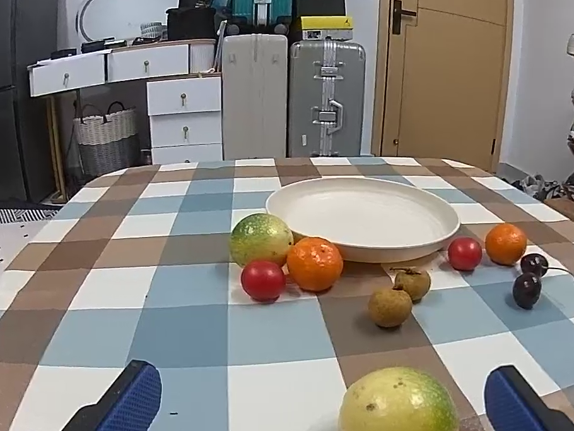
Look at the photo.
- If someone viewed this photo upside down, would the green-yellow fruit @ (260,236) look lower than the small brown fruit @ (389,308) to them?
- yes
- With image rows numbered from the top starting at zero, is the row number of the small brown fruit @ (389,308) larger than that of the big yellow-green fruit @ (396,416)?
- no
- Of the green-yellow fruit @ (260,236) or the big yellow-green fruit @ (396,416), which would a right-moving sweep hit last?
- the big yellow-green fruit
- For an observer opposite the camera and looking at it, does the green-yellow fruit @ (260,236) appear to the left of the big yellow-green fruit @ (396,416)?
- no
